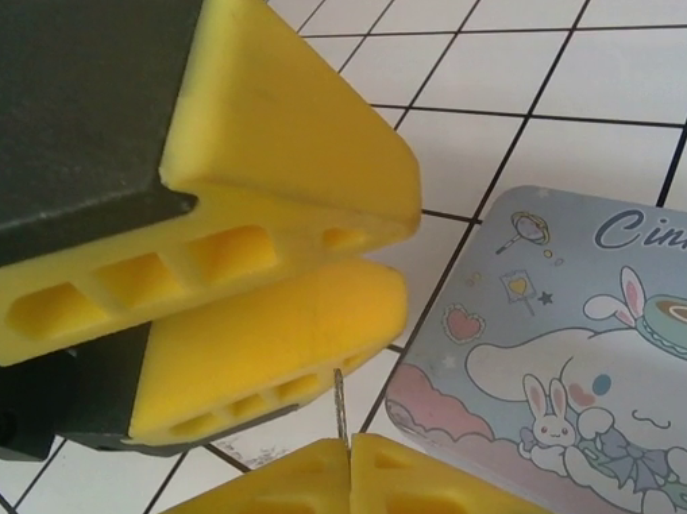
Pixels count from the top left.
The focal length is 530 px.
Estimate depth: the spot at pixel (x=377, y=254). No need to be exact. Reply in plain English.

The spot at pixel (x=377, y=254) appears at a camera distance of 36 centimetres.

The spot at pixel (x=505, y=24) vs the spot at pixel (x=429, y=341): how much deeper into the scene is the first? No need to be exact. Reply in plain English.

The depth gap between the spot at pixel (x=429, y=341) and the farther spot at pixel (x=505, y=24) is 24 centimetres.

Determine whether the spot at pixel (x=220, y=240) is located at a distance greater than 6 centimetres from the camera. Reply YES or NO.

YES

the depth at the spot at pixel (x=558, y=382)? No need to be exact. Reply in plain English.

The depth of the spot at pixel (x=558, y=382) is 19 centimetres.

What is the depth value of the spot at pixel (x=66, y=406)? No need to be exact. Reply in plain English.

From the lens, the spot at pixel (x=66, y=406) is about 11 centimetres away.

